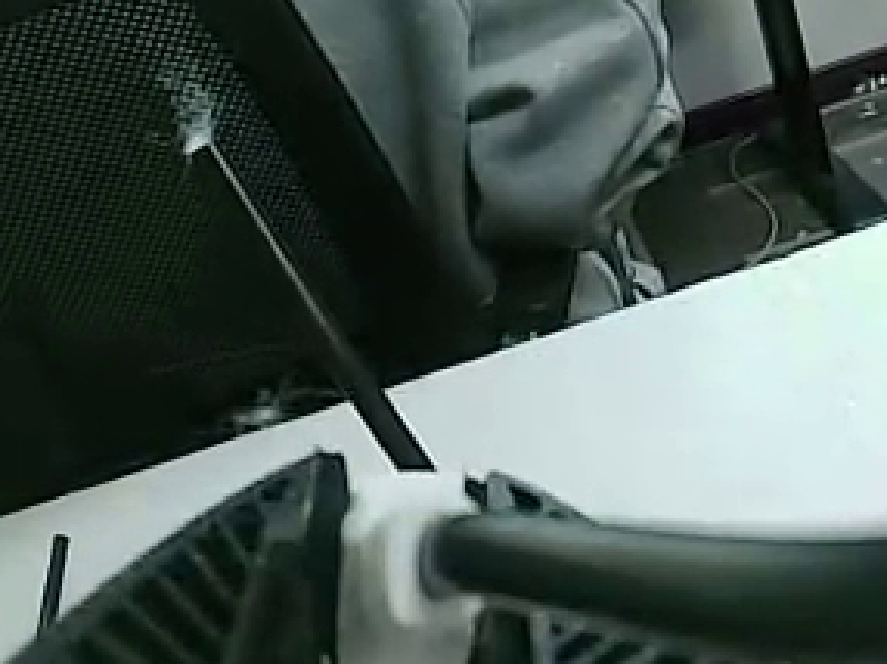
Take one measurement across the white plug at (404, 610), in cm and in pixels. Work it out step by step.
Actual span ≈ 1.2 cm
Edge pixels: (340, 606), (480, 615)
Span in pixels = sqrt((480 - 340)^2 + (615 - 606)^2) = 140 px
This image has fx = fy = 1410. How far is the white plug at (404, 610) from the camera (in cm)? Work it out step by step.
Depth = focal length * actual span / span in pixels = 1410 * 1.2 / 140 = 12.1 cm
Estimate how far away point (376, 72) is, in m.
0.603
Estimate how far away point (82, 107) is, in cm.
52.3
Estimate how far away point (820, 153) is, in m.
1.223
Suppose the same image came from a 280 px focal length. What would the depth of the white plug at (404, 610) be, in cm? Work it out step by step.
Depth = focal length * actual span / span in pixels = 280 * 1.2 / 140 = 2.4 cm
